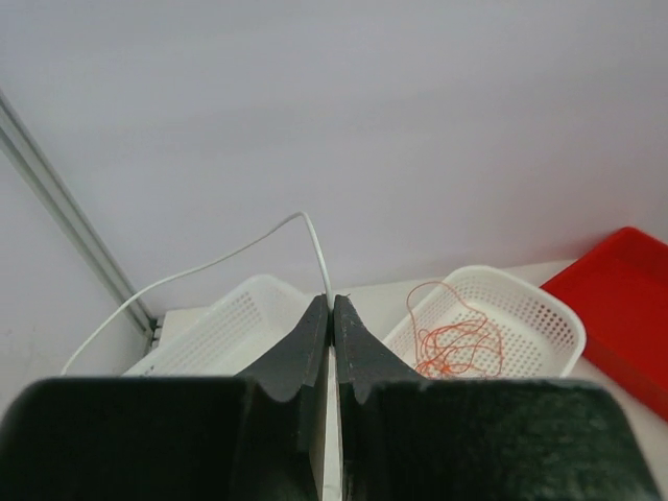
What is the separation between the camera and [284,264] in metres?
0.80

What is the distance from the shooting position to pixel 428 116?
0.60 m

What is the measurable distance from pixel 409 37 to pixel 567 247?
22.27 inches

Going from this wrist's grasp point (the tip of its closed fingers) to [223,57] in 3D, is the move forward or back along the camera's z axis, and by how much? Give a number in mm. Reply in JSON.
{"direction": "forward", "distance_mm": 374}

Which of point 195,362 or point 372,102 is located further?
point 195,362

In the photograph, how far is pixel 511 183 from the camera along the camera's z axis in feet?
2.29

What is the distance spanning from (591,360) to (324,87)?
622mm

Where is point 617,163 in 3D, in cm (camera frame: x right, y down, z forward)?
(51.0, -16.8, 68.5)

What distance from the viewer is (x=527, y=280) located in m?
0.83

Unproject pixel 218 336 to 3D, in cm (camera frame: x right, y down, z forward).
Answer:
(-19.0, 14.0, 75.6)

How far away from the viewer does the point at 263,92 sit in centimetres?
55.7

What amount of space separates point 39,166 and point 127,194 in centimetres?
12.1

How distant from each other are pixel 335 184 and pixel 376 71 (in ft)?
0.61

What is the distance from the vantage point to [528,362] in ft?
2.29

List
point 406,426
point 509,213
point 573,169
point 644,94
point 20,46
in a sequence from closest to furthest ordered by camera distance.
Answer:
point 406,426, point 20,46, point 644,94, point 573,169, point 509,213

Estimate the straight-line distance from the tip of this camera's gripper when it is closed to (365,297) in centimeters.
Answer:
69.7

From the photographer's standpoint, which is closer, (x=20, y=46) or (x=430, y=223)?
(x=20, y=46)

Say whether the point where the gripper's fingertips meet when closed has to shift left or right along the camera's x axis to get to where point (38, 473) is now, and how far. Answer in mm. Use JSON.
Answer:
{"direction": "left", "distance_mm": 19}

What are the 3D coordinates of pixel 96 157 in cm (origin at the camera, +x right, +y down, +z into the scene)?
(-33.2, -15.3, 60.7)

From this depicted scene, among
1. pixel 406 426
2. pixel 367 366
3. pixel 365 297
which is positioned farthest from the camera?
pixel 365 297

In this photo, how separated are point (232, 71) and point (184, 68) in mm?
60

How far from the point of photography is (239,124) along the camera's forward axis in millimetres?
587

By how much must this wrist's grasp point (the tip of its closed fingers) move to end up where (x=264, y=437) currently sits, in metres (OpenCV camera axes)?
(-0.004, 0.000, -0.110)

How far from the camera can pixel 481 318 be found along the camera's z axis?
2.522ft

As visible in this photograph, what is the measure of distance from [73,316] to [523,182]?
785 millimetres

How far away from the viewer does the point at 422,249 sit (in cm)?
79.9
